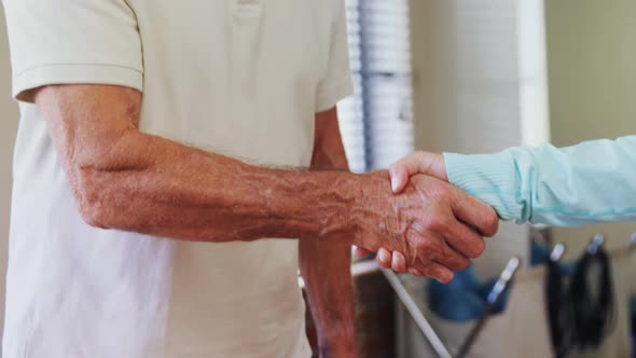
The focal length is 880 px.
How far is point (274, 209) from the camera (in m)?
1.21
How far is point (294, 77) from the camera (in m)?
1.49
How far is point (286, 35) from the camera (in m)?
1.49
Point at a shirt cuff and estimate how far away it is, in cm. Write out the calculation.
Pixel: (74, 77)
Edges: (13, 81), (141, 73)
Span in pixels = sqrt((141 - 13)^2 + (81 - 73)^2) = 128 px
True span ≈ 17.0 cm
Depth = focal length * true span / span in pixels = 880 * 17.0 / 128 = 116.9 cm
